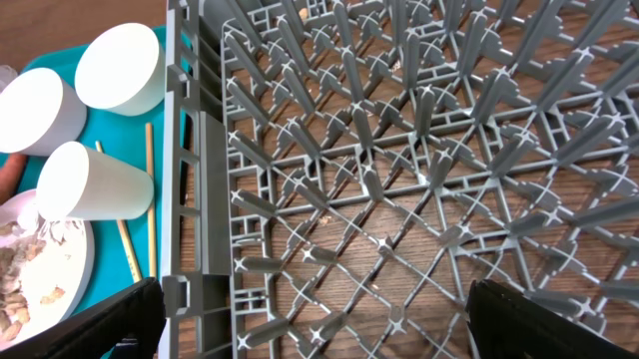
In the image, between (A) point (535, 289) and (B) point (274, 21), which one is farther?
(B) point (274, 21)

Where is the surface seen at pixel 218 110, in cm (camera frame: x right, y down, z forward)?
(-11.3, -7.8, 37.2)

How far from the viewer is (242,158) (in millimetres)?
346

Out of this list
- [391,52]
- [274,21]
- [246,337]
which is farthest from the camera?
[274,21]

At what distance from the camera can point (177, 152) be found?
10.84 inches

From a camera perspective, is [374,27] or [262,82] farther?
[262,82]

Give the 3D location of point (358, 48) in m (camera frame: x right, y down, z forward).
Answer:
(0.046, -0.143, 0.356)

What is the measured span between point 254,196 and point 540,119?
0.262 meters

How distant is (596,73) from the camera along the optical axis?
0.293 m

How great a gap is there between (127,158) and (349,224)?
298 millimetres

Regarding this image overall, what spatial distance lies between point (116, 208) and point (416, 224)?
300mm

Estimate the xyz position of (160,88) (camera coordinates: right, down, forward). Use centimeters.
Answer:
(-19.1, -11.0, 39.4)

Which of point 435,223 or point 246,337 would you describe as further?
point 435,223

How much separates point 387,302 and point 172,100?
0.258 meters

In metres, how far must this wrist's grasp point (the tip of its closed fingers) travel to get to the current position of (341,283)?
0.215

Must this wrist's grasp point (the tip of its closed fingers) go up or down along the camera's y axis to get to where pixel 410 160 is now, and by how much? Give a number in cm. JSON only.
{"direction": "up", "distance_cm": 5.2}

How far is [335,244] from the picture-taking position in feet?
1.020

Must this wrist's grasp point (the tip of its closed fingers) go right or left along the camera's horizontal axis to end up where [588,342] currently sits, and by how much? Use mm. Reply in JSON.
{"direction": "right", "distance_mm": 50}

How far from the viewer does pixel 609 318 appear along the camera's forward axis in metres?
0.243

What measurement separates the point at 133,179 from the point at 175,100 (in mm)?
116

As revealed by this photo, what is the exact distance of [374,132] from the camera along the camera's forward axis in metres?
0.321

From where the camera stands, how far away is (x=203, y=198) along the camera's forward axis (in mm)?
297

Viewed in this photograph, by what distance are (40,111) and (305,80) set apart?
335 mm

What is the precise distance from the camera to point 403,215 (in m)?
0.297

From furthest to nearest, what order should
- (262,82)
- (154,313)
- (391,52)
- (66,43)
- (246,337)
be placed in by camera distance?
(66,43), (262,82), (391,52), (246,337), (154,313)

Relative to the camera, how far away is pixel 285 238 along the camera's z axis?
1.071 feet

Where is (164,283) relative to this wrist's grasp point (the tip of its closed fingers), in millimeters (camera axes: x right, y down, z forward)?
(-113, 43, 143)
